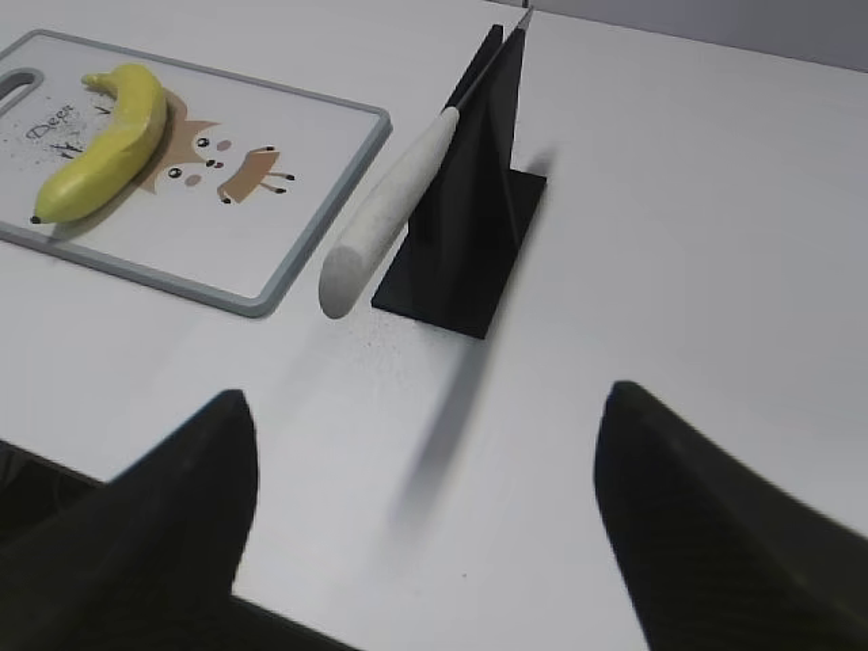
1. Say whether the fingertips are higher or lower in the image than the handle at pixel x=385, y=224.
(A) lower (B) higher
A
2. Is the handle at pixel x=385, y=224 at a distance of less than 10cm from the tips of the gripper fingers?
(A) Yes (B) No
B
